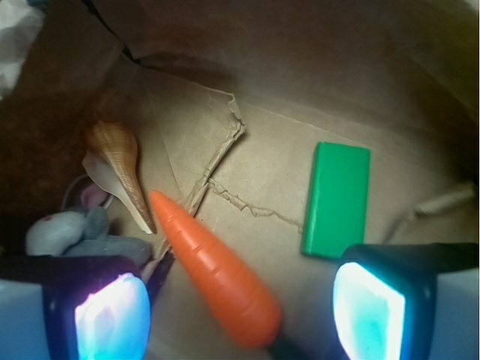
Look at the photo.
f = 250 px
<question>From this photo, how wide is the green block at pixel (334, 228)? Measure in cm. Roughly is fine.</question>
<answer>I'd estimate 3 cm.</answer>
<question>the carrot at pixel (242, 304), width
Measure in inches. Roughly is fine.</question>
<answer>Approximately 1 in.</answer>
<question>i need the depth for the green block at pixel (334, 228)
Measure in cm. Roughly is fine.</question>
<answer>It's about 13 cm away.</answer>
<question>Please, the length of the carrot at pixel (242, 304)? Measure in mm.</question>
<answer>Looks like 100 mm.</answer>
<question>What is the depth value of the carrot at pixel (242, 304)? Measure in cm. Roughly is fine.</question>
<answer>It's 12 cm away.</answer>
